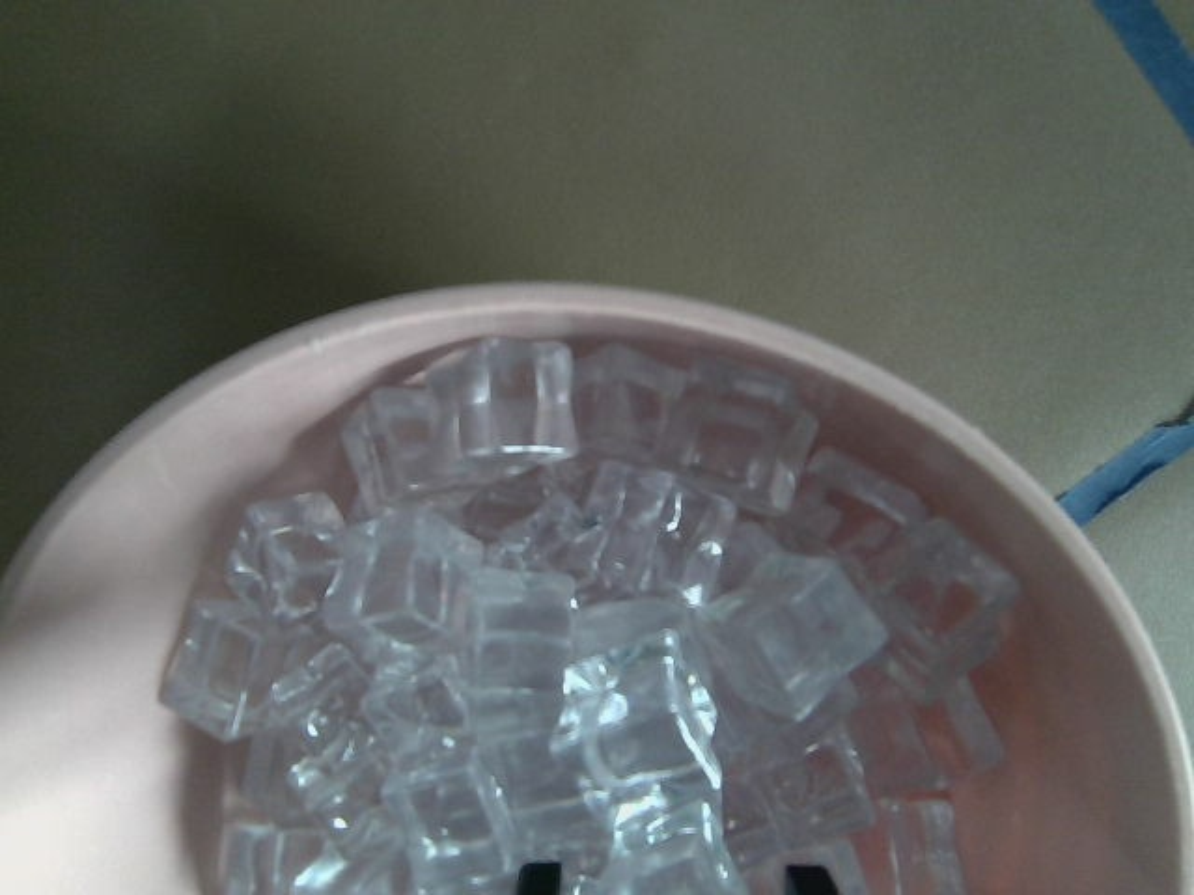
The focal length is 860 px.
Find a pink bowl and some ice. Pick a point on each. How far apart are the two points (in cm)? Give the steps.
Pink bowl: at (109, 791), depth ≈ 17.5 cm
Ice: at (739, 433), depth ≈ 15.9 cm
Offset across the image ≈ 14.5 cm
Depth offset = 17.5 − 15.9 = 1.6 cm
Distance = √(offset across the image² + depth offset²) = √(14.5² + 1.6²) = 14.6 cm
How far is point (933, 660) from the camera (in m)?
0.16
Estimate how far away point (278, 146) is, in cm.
21.1
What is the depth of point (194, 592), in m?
0.18
